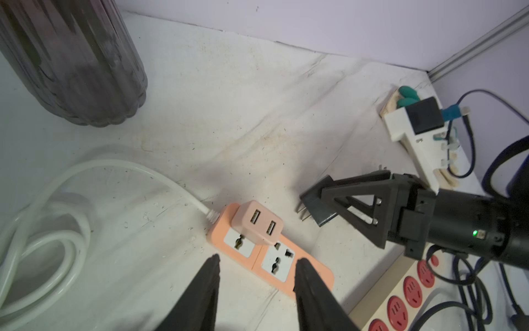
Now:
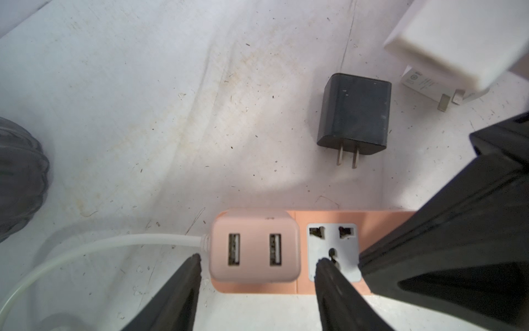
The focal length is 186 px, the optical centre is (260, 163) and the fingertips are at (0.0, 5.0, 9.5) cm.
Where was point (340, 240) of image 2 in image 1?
[284, 256]
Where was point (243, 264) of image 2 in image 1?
[256, 225]
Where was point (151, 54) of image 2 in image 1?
[235, 95]
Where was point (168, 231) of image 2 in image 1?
[191, 193]
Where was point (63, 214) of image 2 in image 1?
[129, 138]
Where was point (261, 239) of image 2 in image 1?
[267, 220]
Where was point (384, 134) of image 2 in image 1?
[324, 221]
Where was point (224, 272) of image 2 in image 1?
[248, 223]
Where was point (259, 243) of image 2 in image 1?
[265, 221]
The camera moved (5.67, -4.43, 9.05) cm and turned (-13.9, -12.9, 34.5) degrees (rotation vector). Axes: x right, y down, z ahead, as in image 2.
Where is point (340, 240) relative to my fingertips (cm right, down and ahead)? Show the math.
Match in image 1: (284, 256)
Lens distortion: small
Corrected for the turn = (284, 256) rotated by (13.9, 12.9, -34.5) degrees = (360, 171)
Disparity in y = 171 - 240 = -69 px
Pixels from centre = 171 - 163 = 8 px
Depth = (focal length * move down - pixels from centre * move ahead) / disparity = (186 * (-4.43) - 8 * 9.05) / (-69) = (-823.98 - 72.4) / (-69) = -896.38 / (-69) = 13.0 cm
Right of the camera ~ 5.6 cm
Down from the camera ~ 5.0 cm
From the fingertips = (right, down, depth) - fingertips = (5.6, 5.0, 13.0) - (0.0, 5.0, 9.5) = (5.6, 0.0, 3.5) cm
Between the fingers? no
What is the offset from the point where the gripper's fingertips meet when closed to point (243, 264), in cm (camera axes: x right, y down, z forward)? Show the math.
Match in image 1: (256, 225)
Lens distortion: small
Corrected for the turn = (256, 225) rotated by (13.9, 12.9, -34.5) degrees = (318, 161)
Disparity in y = 161 - 264 = -103 px
Pixels from centre = 161 - 163 = -2 px
Depth = (focal length * move down - pixels from centre * move ahead) / disparity = (186 * (-4.43) - (-2) * 9.05) / (-103) = (-823.98 - (-18.1)) / (-103) = -805.88 / (-103) = 7.8 cm
Right of the camera ~ -0.7 cm
Down from the camera ~ 4.0 cm
From the fingertips = (right, down, depth) - fingertips = (-0.7, 4.0, 7.8) - (0.0, 5.0, 9.5) = (-0.7, -1.0, -1.7) cm
Between the fingers? maybe
